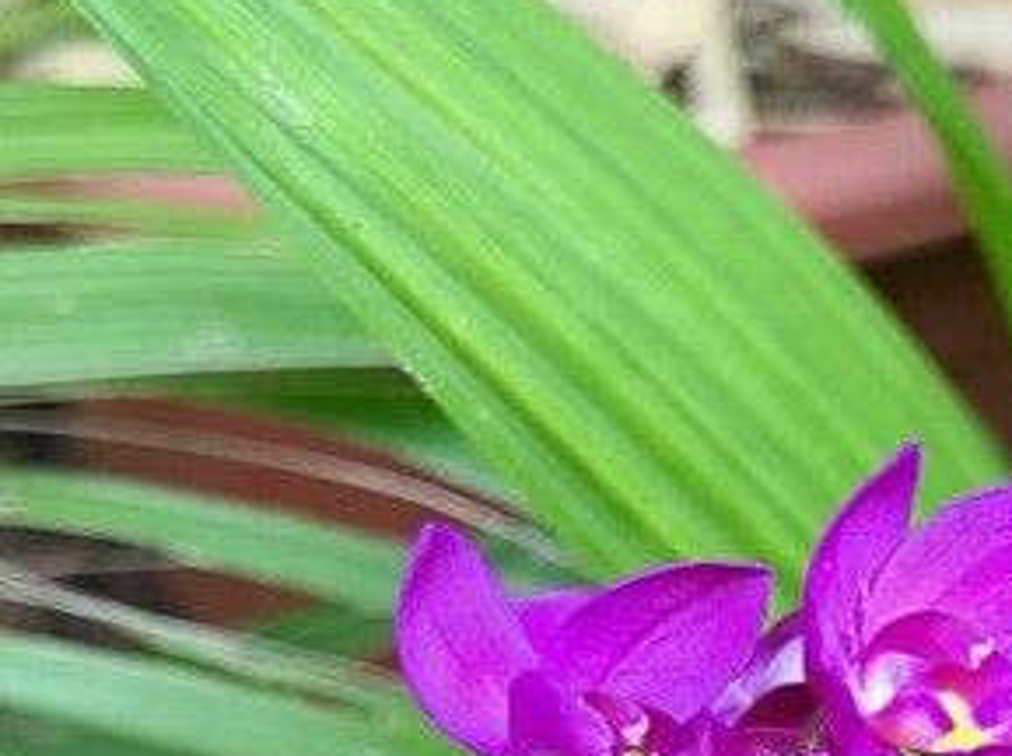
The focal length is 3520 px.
Measured from the camera, the magenta petal seen at (852, 586) is 11.4 inches away.
The overall length of the magenta petal seen at (852, 586) works out to 1.0 inches.
